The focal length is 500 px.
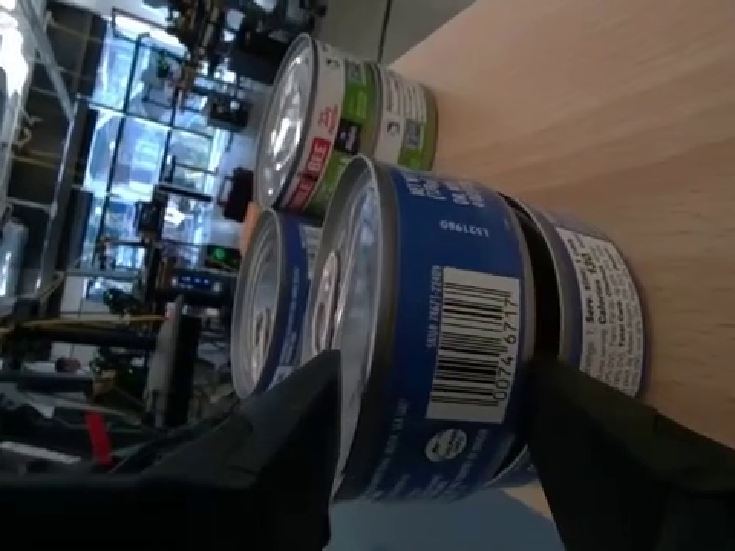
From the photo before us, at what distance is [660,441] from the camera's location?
6.3 centimetres

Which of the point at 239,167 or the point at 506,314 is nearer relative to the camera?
the point at 506,314

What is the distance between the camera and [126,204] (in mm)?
4192

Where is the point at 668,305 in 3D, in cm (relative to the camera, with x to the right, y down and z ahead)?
(7.6, 0.8, 12.2)

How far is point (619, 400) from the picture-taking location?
0.08 m

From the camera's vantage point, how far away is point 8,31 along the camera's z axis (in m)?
3.82

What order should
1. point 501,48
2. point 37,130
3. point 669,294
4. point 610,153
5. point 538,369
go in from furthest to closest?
point 37,130 > point 501,48 > point 610,153 > point 669,294 > point 538,369

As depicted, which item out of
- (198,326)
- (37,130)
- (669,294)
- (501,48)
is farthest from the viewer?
(37,130)

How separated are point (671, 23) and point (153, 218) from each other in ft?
14.65

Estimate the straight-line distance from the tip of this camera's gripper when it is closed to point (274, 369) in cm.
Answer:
10.7

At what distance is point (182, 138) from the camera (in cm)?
423.8

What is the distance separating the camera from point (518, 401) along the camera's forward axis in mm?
102

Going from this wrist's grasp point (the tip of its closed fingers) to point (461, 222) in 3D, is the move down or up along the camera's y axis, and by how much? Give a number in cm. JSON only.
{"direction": "up", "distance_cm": 3.0}

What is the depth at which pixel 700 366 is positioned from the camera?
11.3 cm

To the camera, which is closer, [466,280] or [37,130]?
[466,280]

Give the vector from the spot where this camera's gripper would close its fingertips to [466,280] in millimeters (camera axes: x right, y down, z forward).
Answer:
(5, -18, -8)

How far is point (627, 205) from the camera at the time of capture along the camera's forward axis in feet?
0.45

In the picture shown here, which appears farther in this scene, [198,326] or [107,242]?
[107,242]

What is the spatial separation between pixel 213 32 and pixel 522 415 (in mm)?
4219

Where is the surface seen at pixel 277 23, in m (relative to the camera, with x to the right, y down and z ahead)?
(-0.628, -1.773, 3.511)

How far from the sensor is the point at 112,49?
4031mm

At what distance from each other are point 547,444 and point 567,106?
4.74 inches

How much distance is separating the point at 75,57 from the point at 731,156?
192.80 inches

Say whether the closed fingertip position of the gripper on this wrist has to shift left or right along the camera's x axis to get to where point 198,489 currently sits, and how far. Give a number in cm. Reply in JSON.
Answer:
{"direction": "left", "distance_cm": 2.8}

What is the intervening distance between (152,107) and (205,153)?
21.39 inches

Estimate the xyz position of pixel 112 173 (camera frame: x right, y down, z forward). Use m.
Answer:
(-2.082, -0.832, 4.121)

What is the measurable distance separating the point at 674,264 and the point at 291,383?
0.331 feet
